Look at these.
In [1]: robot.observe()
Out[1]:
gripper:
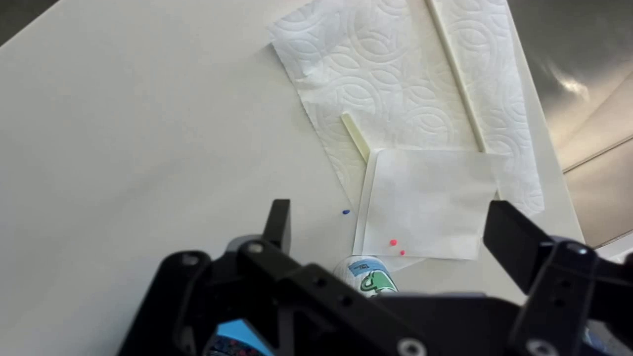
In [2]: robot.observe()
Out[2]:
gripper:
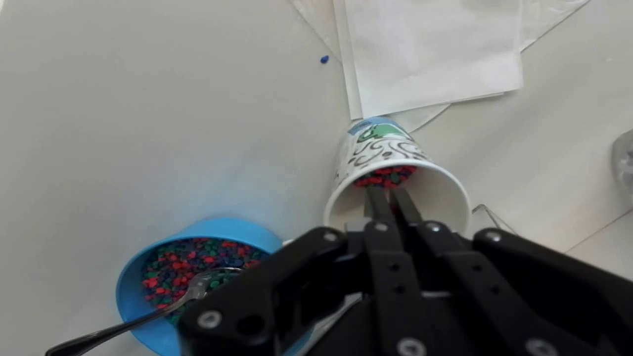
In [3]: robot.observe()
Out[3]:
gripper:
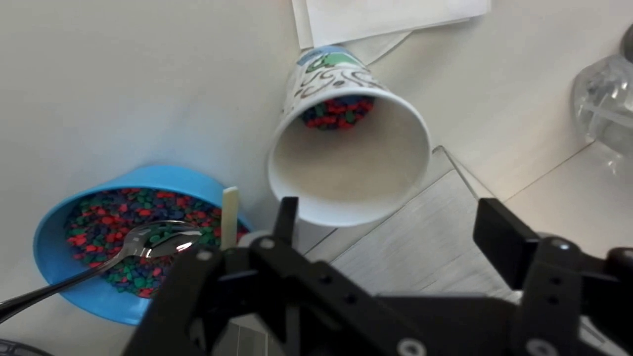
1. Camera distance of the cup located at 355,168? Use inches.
Seen from the camera, the cup located at 355,168 lies at a depth of 11.4 inches.
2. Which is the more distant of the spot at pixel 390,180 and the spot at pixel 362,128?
Ranking the spot at pixel 390,180 and the spot at pixel 362,128 by depth, the farther comes out as the spot at pixel 362,128.
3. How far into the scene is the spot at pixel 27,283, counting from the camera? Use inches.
The depth of the spot at pixel 27,283 is 15.2 inches.
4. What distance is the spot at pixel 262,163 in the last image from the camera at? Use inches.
The range from the camera to the spot at pixel 262,163 in the last image is 12.7 inches.
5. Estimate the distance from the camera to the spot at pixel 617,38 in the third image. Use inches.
The range from the camera to the spot at pixel 617,38 in the third image is 11.3 inches.
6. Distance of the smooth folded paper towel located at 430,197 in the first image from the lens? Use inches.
The z-distance from the camera to the smooth folded paper towel located at 430,197 in the first image is 14.3 inches.
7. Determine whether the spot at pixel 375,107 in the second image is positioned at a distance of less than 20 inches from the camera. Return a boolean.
True
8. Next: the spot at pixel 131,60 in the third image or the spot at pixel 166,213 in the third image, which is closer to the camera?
Of the spot at pixel 166,213 in the third image and the spot at pixel 131,60 in the third image, the one nearer the lens is the spot at pixel 131,60 in the third image.
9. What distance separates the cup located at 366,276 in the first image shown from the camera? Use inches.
The camera is separated from the cup located at 366,276 in the first image shown by 13.8 inches.
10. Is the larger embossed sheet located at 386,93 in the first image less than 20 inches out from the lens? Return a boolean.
True
